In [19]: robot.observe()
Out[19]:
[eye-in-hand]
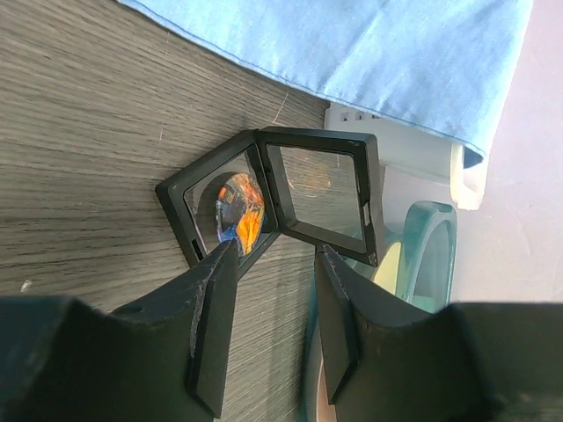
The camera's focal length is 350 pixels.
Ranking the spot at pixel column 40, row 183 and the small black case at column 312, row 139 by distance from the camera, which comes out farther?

small black case at column 312, row 139

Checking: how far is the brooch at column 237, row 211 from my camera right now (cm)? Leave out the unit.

17.4

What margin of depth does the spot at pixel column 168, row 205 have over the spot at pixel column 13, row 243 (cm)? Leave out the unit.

4.2

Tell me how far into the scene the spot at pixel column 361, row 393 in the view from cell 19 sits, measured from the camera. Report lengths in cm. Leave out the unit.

7.0

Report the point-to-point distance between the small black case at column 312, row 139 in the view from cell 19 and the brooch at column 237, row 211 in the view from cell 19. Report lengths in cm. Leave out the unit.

5.2

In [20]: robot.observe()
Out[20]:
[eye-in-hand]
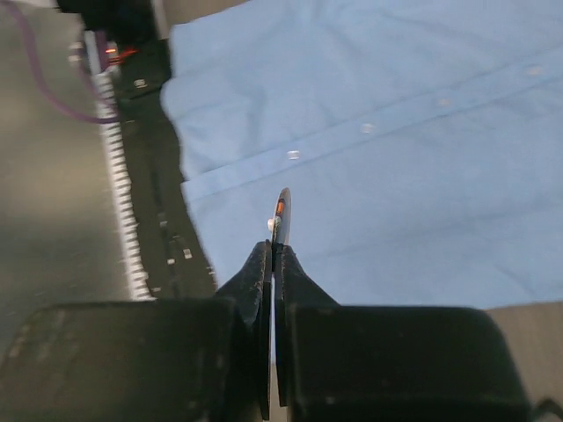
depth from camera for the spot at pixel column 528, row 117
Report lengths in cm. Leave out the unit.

35.2

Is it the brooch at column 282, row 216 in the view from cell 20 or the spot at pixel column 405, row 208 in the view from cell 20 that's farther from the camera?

spot at pixel column 405, row 208 in the view from cell 20

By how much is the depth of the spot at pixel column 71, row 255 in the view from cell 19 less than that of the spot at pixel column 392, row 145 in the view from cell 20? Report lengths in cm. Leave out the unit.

26.5

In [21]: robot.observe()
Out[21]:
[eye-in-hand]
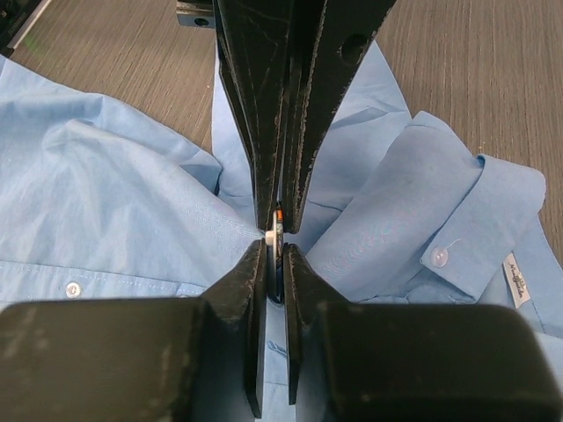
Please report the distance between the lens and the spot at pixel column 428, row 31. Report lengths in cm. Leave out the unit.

35.5

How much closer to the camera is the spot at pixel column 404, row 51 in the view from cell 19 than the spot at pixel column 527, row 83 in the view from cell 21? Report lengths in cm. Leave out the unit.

14.6

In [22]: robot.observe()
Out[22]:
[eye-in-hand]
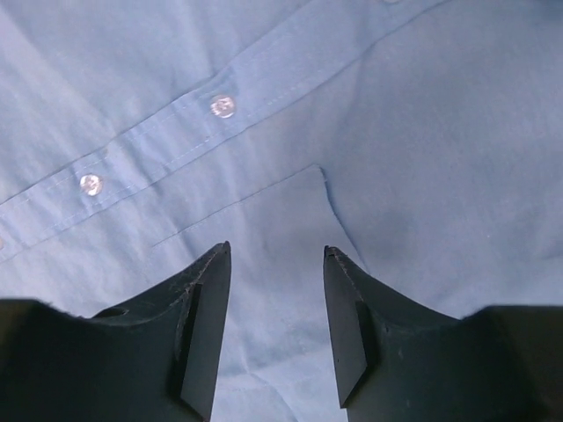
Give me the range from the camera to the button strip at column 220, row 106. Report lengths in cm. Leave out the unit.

16.3

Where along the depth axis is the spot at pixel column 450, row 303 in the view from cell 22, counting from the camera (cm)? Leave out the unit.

18.4

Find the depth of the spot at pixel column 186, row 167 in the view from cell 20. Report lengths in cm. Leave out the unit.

45.6

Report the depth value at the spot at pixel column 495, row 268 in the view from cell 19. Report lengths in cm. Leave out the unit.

40.9

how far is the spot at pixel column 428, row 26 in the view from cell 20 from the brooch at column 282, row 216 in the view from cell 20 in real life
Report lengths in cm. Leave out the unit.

34.9

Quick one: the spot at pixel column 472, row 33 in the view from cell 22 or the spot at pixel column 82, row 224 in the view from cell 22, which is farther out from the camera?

spot at pixel column 82, row 224 in the view from cell 22

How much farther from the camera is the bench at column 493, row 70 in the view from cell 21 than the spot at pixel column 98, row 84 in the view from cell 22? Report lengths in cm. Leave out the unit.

16.3

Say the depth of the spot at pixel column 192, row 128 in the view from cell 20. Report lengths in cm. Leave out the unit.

45.2

